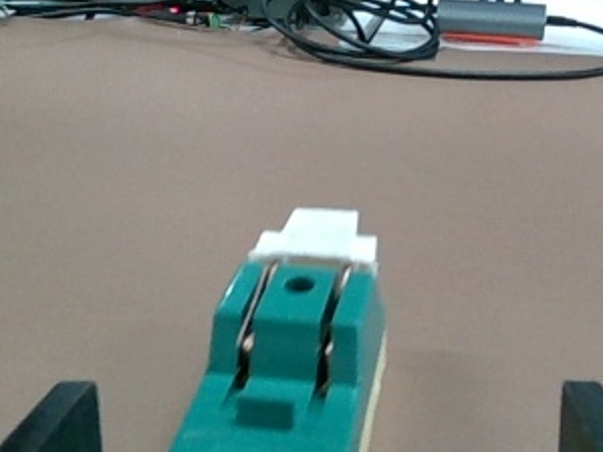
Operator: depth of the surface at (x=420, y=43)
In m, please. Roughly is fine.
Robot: Depth: 0.62 meters.
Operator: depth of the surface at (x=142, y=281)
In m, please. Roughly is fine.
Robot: Depth: 0.32 meters.
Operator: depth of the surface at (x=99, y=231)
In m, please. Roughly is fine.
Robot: Depth: 0.36 meters.
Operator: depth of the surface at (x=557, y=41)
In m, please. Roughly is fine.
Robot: Depth: 0.64 meters.
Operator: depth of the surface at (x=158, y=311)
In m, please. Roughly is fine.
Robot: Depth: 0.30 meters.
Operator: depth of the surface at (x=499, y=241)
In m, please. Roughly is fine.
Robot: Depth: 0.34 meters.
